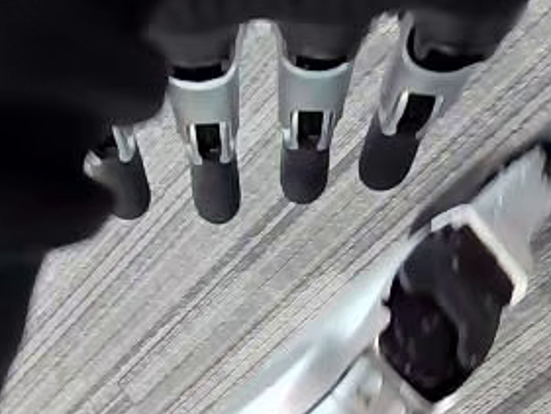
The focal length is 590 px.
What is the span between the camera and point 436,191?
1.928 feet

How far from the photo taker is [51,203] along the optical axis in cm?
7.0

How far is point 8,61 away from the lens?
0.177ft

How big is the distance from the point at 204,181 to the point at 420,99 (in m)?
0.067

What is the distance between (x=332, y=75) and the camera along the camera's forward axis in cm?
15.3

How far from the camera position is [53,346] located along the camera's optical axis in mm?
674

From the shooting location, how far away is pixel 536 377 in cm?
54.6

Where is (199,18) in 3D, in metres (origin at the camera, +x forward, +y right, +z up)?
(0.081, -0.010, 0.023)

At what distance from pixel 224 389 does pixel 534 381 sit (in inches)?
11.87

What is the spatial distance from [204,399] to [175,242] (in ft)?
0.574

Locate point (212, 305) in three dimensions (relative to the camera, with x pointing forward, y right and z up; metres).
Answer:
(0.627, -0.067, -0.105)

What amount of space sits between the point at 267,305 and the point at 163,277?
0.123 m

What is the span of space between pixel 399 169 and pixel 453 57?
0.061 metres

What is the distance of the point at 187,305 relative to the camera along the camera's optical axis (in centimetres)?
63.4

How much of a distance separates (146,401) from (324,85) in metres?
0.558

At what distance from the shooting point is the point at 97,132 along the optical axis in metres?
0.071

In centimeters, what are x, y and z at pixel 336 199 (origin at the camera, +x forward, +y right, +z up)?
(61.2, 6.0, 0.6)

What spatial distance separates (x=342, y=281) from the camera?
59.6cm
